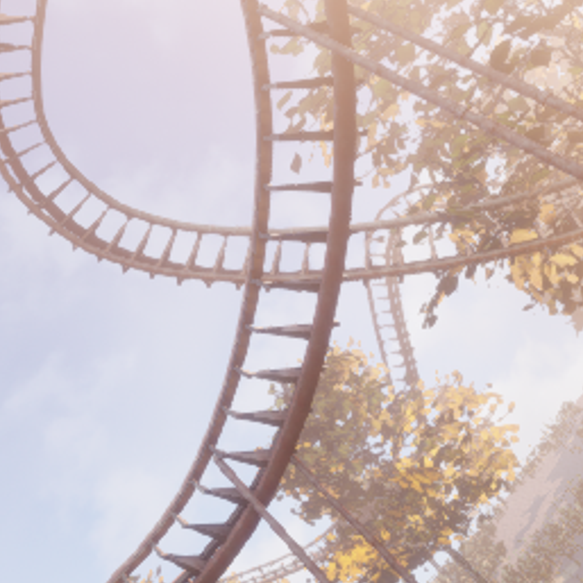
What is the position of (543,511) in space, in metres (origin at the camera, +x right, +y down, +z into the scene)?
(16.93, 15.39, 55.48)

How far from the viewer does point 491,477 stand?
33.7 m

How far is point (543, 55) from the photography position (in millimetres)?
15849

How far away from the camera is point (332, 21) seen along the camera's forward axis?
12.1 m

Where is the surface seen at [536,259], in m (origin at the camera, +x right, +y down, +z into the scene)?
(6.27, -0.90, 20.95)

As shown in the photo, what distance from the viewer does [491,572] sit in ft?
180

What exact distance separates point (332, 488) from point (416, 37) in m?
28.8

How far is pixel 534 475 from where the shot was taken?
66774 millimetres

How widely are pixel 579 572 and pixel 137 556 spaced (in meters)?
31.3

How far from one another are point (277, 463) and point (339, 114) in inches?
252

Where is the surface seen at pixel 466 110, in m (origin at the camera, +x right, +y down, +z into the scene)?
(2.14, -2.38, 9.96)

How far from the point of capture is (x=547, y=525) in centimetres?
4830

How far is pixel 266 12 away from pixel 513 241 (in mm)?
11966

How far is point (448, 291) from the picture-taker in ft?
69.4

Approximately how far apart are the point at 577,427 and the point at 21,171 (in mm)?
56005

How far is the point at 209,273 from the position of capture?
21.0 meters

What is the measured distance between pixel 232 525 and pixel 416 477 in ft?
57.4

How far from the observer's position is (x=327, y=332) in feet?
43.5
